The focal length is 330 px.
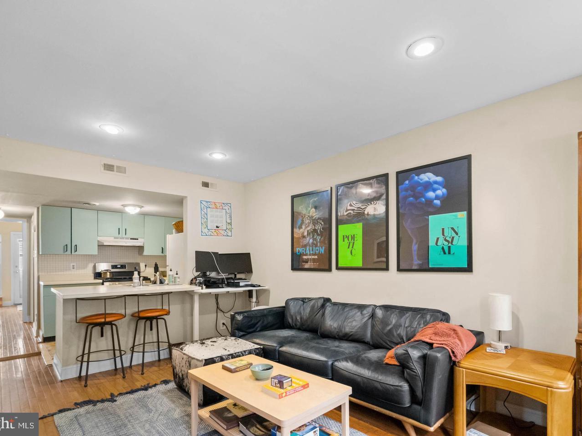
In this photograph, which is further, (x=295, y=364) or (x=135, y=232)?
(x=135, y=232)

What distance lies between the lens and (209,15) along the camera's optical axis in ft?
5.93

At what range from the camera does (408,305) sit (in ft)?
10.9

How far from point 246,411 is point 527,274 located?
239cm

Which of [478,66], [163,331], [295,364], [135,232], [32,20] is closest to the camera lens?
[32,20]

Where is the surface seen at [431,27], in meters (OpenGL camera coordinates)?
(0.80, 1.09, -1.88)

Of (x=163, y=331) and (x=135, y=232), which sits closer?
(x=163, y=331)

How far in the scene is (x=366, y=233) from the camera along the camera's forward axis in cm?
377

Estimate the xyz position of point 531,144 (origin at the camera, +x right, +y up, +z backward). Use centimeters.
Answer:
(191, 58, -261)

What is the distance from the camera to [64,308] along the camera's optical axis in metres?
3.79

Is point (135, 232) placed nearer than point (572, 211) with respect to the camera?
No

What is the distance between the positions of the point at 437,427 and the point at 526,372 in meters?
0.72

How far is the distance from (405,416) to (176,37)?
2901mm

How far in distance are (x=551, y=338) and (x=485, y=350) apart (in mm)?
484

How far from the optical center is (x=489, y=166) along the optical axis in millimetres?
2842

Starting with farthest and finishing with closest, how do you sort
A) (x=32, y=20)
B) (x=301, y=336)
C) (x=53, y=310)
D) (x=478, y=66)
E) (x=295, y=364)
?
(x=53, y=310), (x=301, y=336), (x=295, y=364), (x=478, y=66), (x=32, y=20)

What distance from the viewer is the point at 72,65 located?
225cm

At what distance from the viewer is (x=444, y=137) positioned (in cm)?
316

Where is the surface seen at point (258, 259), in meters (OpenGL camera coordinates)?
(-0.53, -0.67, -5.37)

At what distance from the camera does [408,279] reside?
3.35 meters

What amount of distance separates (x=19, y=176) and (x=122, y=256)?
11.6 feet

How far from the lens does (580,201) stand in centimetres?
215

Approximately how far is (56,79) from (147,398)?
112 inches
